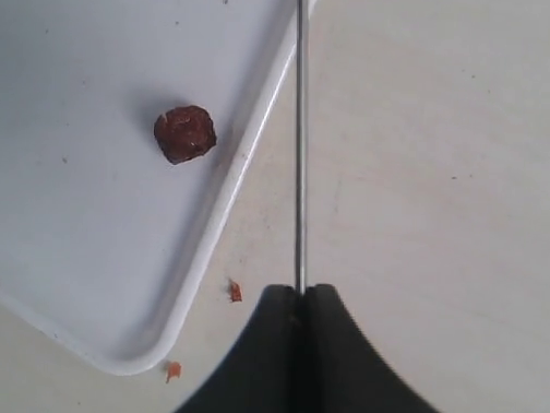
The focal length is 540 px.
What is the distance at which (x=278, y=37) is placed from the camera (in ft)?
0.730

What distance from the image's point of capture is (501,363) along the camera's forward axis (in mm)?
203

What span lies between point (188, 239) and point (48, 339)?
93mm

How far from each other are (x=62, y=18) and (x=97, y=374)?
0.559 feet

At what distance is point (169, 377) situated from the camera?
9.89 inches

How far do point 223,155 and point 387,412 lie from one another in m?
0.173

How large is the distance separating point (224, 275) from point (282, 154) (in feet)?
0.195

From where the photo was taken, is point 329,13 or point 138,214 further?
point 138,214

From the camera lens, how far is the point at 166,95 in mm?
243

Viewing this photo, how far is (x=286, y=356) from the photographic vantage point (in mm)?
89

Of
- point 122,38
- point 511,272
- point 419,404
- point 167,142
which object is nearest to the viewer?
point 419,404

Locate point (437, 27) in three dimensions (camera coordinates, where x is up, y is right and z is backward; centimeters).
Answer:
(6.9, 6.3, -20.4)

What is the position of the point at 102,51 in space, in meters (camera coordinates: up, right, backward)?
(0.073, -0.081, -0.253)

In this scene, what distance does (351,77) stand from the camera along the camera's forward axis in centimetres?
21.6

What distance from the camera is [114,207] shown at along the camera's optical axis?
0.255 m

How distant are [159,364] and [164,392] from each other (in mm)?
13

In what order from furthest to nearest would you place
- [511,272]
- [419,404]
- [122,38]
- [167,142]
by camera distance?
[122,38], [167,142], [511,272], [419,404]

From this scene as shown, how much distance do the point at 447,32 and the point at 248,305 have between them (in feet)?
0.456

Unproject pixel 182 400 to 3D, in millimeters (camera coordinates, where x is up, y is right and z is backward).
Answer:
(-86, -41, -250)

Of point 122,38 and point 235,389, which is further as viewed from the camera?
point 122,38

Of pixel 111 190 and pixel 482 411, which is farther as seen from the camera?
pixel 111 190

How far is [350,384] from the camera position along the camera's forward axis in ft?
0.261

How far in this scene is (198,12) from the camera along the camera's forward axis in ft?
0.773
